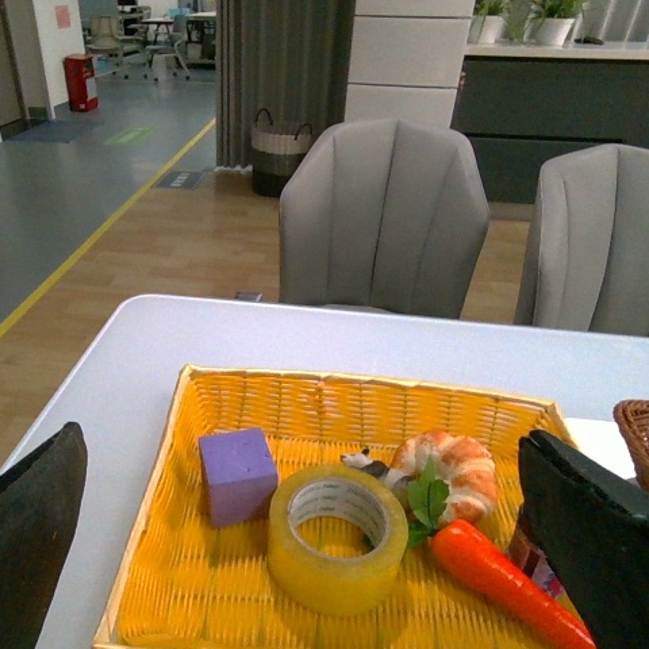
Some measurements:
Question: Determine the physical width of the purple sponge. Reply in plain English.
Answer: Best guess: 57 millimetres.

Question: Grasp planning: width of the tape? Reply in plain English.
Answer: Roughly 101 millimetres.

